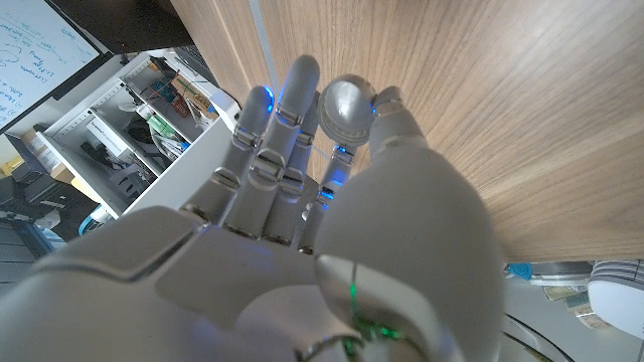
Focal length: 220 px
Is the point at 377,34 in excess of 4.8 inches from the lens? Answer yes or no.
Yes

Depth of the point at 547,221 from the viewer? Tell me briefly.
9.1 inches, roughly.

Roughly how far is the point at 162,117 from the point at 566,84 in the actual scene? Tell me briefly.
Around 81.8 inches, point to point.

